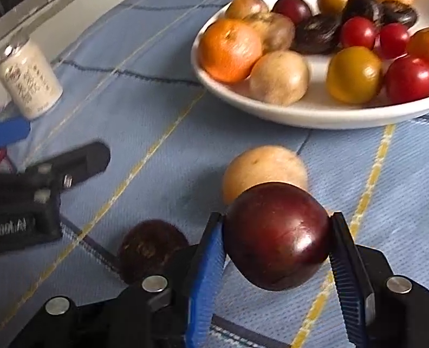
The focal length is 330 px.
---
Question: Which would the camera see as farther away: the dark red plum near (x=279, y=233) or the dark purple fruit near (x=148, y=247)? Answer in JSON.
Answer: {"estimate": "dark purple fruit"}

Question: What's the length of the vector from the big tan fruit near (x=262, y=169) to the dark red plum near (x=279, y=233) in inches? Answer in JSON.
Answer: {"estimate_in": 2.5}

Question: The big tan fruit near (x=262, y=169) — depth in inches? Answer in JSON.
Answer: {"estimate_in": 6.6}

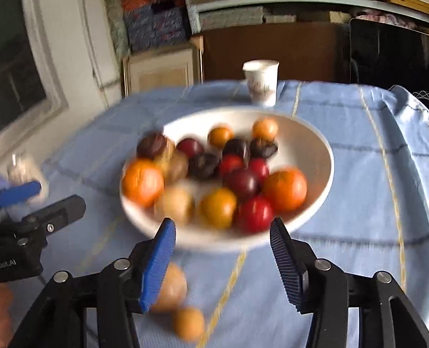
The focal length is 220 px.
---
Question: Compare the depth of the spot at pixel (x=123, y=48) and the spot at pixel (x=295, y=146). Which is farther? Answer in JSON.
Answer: {"estimate": "spot at pixel (x=123, y=48)"}

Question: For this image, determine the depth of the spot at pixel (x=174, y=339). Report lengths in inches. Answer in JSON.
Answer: {"estimate_in": 5.4}

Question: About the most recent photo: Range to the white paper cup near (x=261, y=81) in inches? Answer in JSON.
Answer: {"estimate_in": 15.7}

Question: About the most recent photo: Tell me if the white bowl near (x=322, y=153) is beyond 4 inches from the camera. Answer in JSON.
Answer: {"estimate": true}

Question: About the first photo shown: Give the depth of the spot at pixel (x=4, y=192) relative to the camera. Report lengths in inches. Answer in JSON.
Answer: {"estimate_in": 4.9}

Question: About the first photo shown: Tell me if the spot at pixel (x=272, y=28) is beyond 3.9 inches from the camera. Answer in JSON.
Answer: {"estimate": true}

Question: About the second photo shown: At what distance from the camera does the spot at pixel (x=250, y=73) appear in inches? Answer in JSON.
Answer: {"estimate_in": 15.7}

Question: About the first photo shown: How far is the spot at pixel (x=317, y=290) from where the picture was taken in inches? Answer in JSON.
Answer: {"estimate_in": 5.8}

